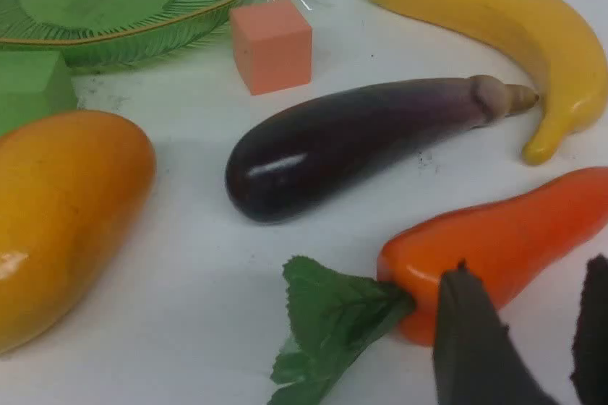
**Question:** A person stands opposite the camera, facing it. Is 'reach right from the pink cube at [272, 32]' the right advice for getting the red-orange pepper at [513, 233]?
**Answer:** No.

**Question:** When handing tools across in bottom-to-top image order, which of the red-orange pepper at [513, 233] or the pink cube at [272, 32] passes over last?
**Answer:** The pink cube.

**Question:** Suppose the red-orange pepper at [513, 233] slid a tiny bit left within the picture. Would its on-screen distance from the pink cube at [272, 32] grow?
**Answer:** No.

